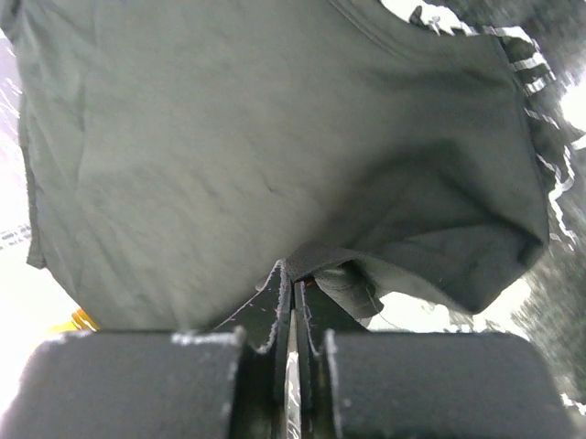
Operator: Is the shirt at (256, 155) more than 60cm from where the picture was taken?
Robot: no
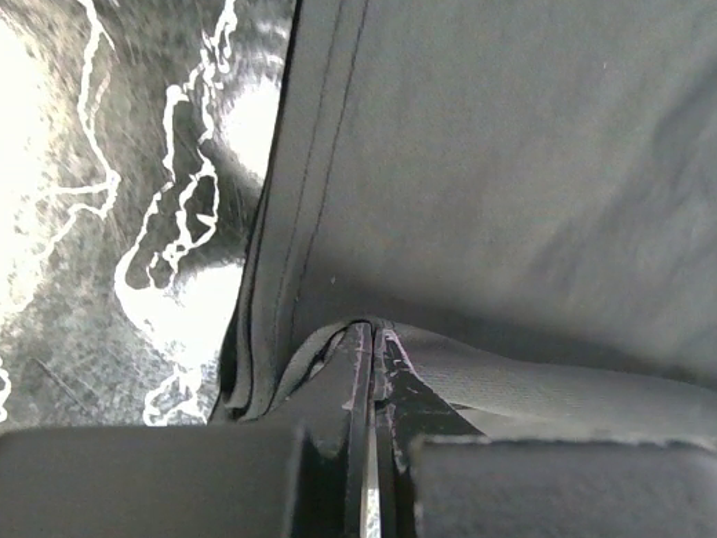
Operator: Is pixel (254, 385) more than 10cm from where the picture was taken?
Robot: yes
